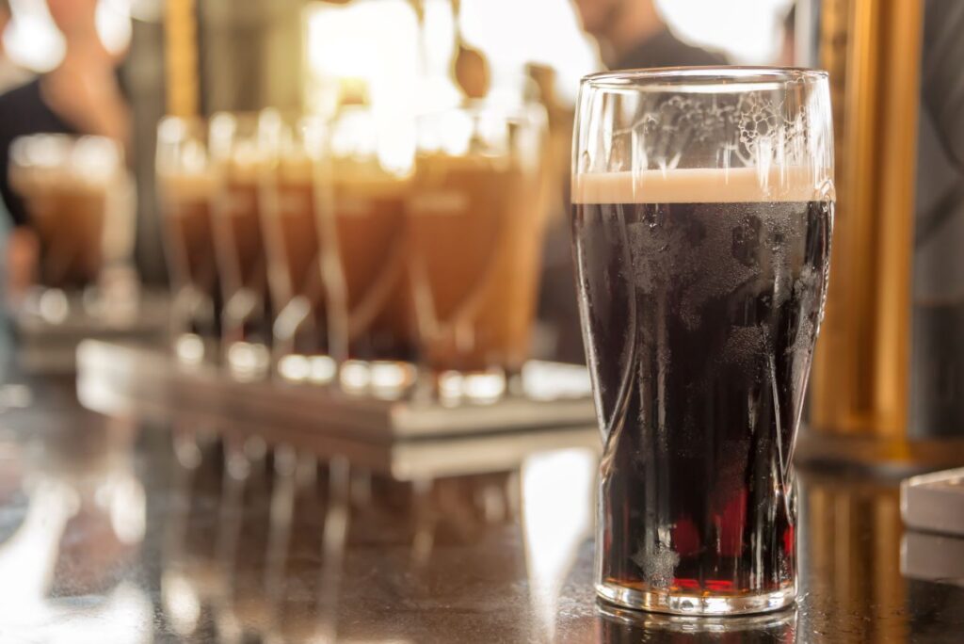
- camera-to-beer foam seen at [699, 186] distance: 64 centimeters
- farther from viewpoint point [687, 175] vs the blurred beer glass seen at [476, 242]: the blurred beer glass seen at [476, 242]
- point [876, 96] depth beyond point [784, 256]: 20 centimeters
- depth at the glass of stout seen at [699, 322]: 64 centimeters
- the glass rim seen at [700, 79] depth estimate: 64 centimeters
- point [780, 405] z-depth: 65 centimeters
